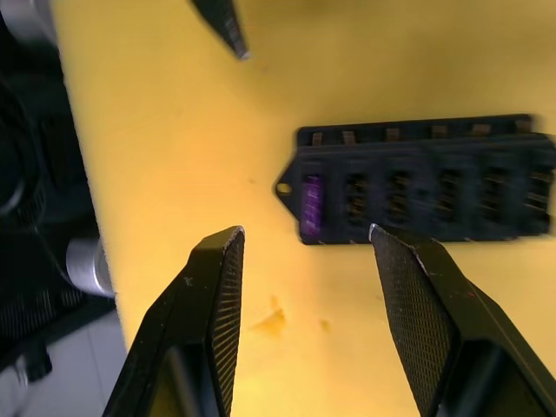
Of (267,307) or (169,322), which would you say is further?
(267,307)

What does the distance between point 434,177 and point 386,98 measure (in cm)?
3.5

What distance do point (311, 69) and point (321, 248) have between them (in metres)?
0.066

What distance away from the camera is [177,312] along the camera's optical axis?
64 mm

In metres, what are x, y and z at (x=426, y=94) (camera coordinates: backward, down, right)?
(-0.120, -0.039, 0.054)

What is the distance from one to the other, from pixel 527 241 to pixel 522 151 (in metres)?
0.042

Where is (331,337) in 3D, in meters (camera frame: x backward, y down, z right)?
(-0.139, 0.055, 0.023)

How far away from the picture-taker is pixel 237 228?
0.335ft

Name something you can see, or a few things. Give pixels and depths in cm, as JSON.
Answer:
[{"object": "purple fuse", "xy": [310, 200], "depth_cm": 11.4}]

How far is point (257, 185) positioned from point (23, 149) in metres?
0.246

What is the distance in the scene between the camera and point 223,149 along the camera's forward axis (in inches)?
5.23

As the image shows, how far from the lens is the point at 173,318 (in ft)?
0.206

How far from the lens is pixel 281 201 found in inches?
4.95

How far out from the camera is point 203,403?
0.210 feet

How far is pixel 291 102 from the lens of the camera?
125 mm

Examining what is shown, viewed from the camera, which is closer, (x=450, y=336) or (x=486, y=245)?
(x=450, y=336)

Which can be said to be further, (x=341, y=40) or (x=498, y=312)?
(x=341, y=40)

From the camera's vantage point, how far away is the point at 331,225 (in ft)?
0.382
